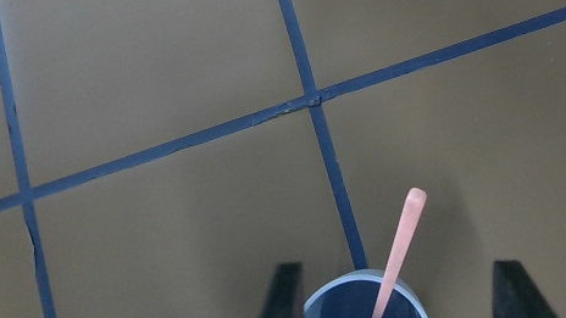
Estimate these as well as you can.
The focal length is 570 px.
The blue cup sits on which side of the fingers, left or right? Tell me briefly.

My answer: left.

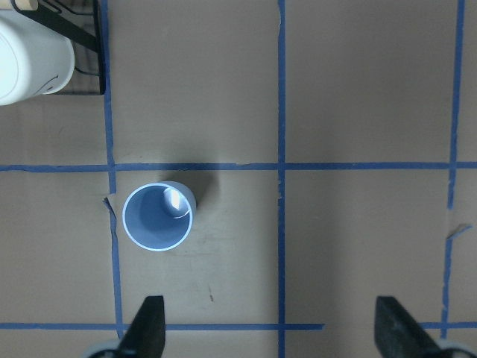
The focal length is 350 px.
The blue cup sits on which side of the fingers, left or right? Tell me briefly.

My answer: left.

